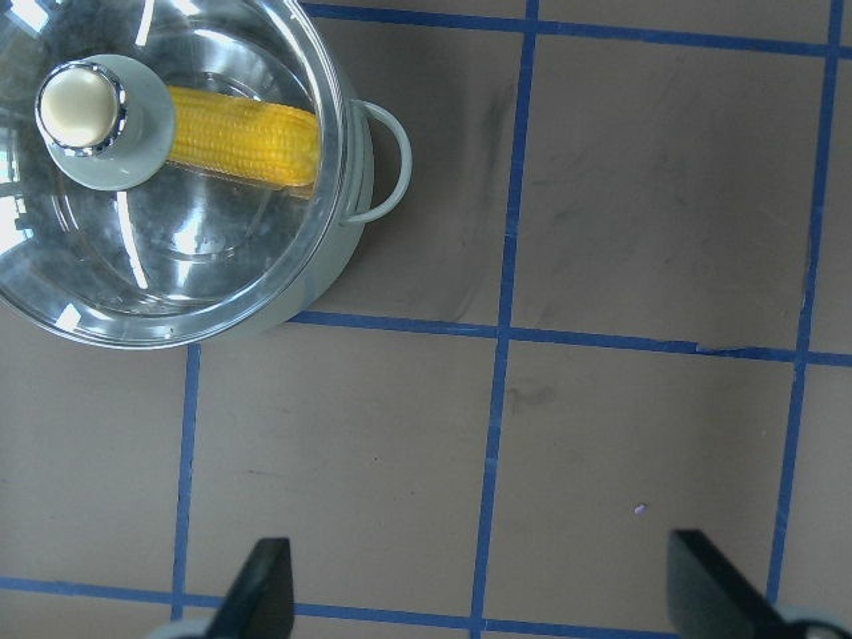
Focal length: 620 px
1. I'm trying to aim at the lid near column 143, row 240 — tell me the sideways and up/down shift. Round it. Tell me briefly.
Go 0.21 meters left and 0.09 meters up.
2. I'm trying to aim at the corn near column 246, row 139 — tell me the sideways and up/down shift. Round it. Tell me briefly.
Go 0.13 meters left and 0.15 meters up.
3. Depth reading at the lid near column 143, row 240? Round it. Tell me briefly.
Approximately 0.43 meters.
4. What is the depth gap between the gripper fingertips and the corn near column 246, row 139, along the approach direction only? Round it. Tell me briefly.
Around 0.24 meters forward.
